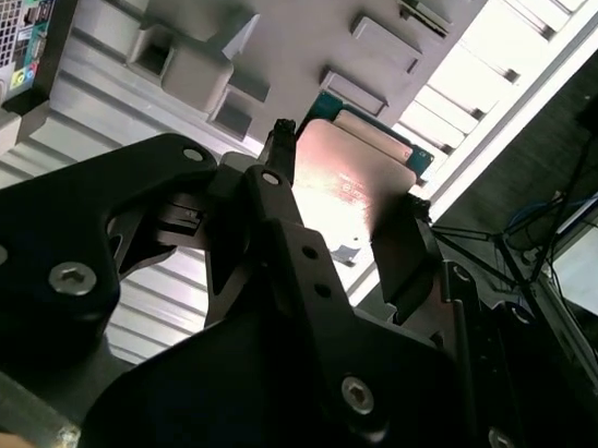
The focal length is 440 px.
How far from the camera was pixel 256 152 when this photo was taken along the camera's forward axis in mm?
400

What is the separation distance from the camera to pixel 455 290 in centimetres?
10.6

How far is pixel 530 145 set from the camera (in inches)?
50.11

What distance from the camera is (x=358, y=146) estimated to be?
139mm

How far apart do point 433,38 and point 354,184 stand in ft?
0.717

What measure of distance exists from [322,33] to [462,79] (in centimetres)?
12.2

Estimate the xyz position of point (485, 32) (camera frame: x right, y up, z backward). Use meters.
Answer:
(0.146, 0.151, -0.329)

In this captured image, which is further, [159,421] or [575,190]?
[575,190]

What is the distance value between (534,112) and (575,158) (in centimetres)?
113.1

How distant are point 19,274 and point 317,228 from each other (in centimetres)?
10.6

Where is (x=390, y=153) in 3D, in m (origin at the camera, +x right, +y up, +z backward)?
(0.030, 0.024, -0.142)

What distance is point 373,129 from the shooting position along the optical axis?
0.138 metres

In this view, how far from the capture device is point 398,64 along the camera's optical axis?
0.334 metres

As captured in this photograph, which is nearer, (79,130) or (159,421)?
(159,421)

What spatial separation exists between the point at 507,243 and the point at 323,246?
142.9 cm

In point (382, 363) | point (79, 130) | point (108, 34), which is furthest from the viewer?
point (79, 130)

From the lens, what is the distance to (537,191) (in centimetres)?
136.0

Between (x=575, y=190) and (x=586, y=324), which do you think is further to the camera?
(x=586, y=324)

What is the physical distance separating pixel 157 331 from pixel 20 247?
51.6 centimetres

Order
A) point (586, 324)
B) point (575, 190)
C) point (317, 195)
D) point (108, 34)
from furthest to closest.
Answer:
point (586, 324)
point (575, 190)
point (108, 34)
point (317, 195)

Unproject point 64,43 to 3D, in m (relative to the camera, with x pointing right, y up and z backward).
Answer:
(-0.182, 0.141, -0.335)

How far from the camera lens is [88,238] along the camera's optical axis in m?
0.072

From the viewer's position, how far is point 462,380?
0.251 feet
